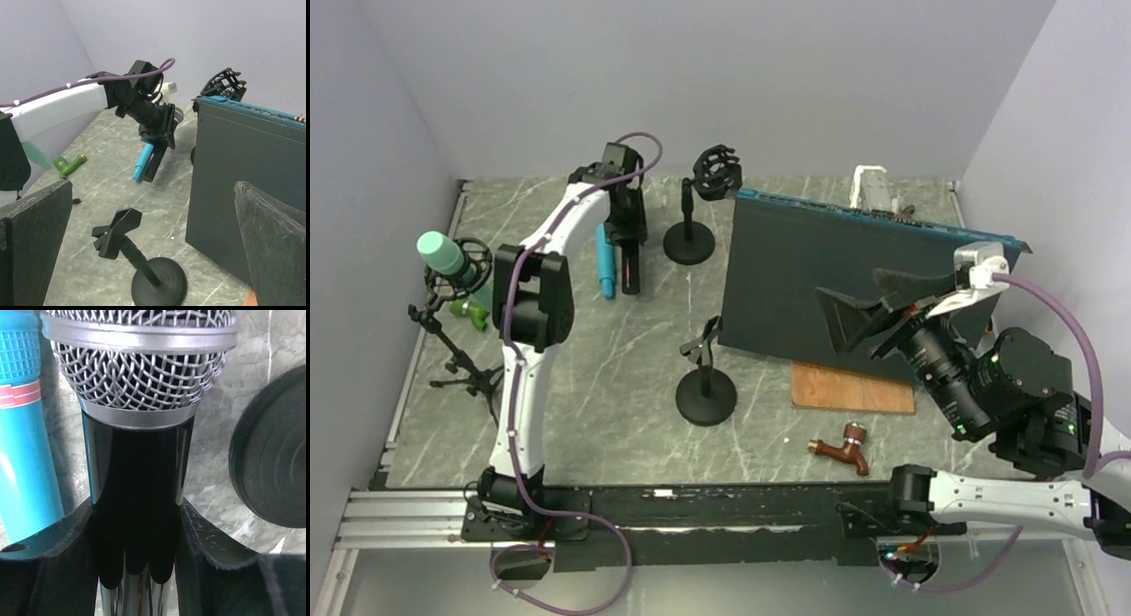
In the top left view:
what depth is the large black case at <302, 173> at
34.2 cm.
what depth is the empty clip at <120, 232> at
39.1 cm.
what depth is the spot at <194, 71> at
82.7 cm.
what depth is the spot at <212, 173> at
45.2 cm.
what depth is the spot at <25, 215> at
10.1 cm.
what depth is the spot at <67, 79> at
97.6 cm.
